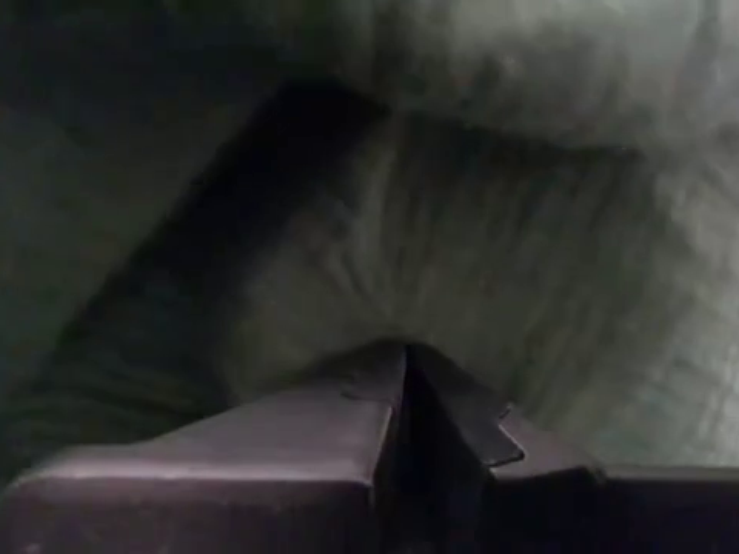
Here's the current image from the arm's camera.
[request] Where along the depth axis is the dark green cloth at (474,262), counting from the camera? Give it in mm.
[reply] roughly 115 mm
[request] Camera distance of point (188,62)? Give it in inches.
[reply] roughly 3.5 in
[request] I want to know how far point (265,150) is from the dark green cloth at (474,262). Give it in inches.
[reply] roughly 2.1 in
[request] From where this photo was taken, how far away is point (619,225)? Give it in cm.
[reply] roughly 12.3 cm
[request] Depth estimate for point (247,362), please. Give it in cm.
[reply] roughly 9.7 cm
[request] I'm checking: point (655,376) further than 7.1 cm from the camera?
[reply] yes
